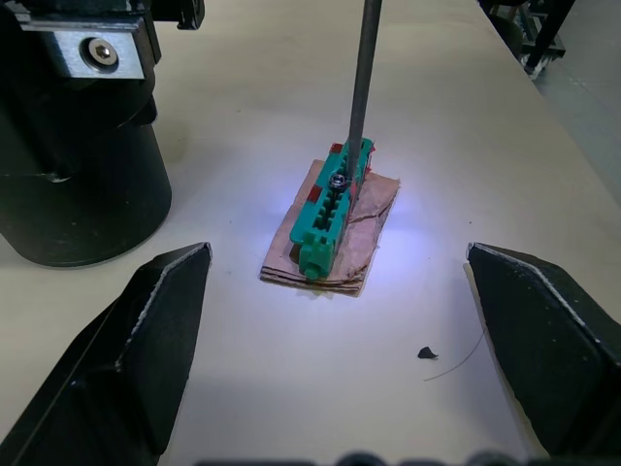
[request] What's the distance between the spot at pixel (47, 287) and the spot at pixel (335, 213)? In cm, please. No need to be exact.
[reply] 8 cm
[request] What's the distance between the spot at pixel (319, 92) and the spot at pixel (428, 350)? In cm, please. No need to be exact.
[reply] 11 cm
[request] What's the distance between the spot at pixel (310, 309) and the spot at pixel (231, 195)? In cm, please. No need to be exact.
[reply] 5 cm
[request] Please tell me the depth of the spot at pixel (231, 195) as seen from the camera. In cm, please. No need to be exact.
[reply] 12 cm
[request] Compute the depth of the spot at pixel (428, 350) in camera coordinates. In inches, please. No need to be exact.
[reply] 3 in
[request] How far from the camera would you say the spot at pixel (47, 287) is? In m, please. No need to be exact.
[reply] 0.10 m
